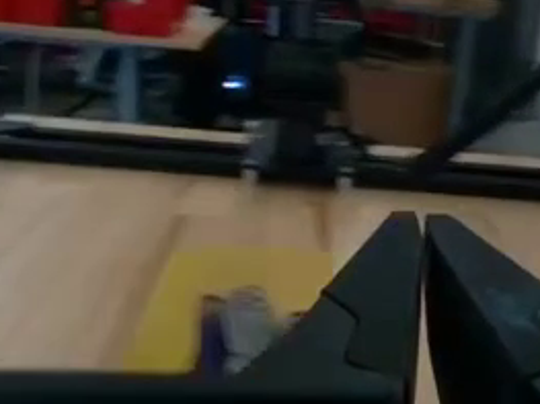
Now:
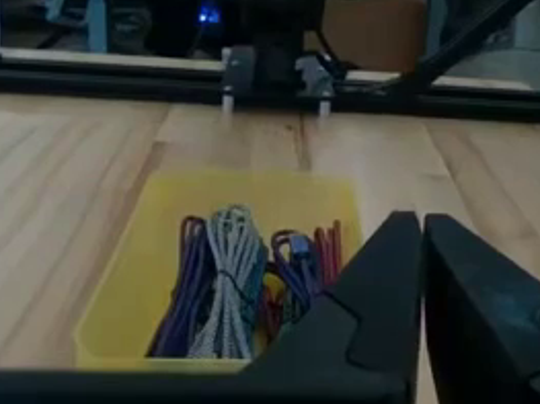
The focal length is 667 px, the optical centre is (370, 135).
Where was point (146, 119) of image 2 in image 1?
[170, 192]
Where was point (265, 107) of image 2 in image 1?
[287, 181]
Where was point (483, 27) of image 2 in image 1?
[504, 104]
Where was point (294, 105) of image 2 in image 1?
[315, 180]
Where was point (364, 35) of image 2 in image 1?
[388, 107]
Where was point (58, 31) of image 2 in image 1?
[90, 95]
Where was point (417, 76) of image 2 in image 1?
[438, 153]
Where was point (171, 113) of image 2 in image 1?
[194, 186]
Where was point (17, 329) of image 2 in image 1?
hidden
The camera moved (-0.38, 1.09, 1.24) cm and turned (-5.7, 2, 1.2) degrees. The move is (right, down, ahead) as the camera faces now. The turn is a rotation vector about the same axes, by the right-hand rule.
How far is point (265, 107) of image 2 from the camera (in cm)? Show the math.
Match in image 1: (287, 181)
Lens distortion: small
Corrected for the turn = (287, 181) rotated by (5.7, -2, -1.2) degrees = (264, 117)
Shift in y = 117 - 107 = 10 px
Pixels from centre = 117 - 135 = -18 px
Depth = (focal length * move down - pixels from centre * move ahead) / shift = (667 * 1.09 - (-18) * 1.24) / 10 = (727.03 - (-22.32)) / 10 = 749.35 / 10 = 74.9 cm
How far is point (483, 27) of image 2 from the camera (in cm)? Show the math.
Match in image 1: (504, 104)
Lens distortion: small
Corrected for the turn = (504, 104) rotated by (5.7, -2, -1.2) degrees = (480, 35)
Shift in y = 35 - 27 = 8 px, too small to triangulate
Estimated depth: about 76.7 cm
